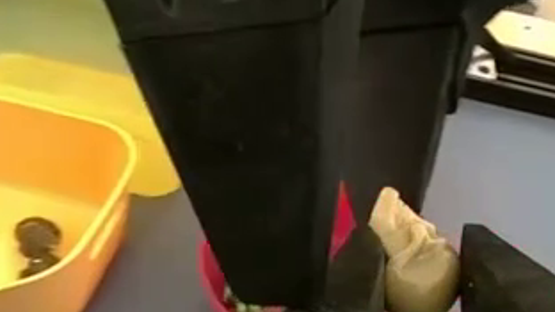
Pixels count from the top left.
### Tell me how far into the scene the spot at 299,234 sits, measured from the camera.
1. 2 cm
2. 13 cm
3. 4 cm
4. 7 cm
4.

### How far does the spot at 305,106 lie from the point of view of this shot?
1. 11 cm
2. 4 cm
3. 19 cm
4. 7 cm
4.

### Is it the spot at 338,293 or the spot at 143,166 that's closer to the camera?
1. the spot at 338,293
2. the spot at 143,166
1.

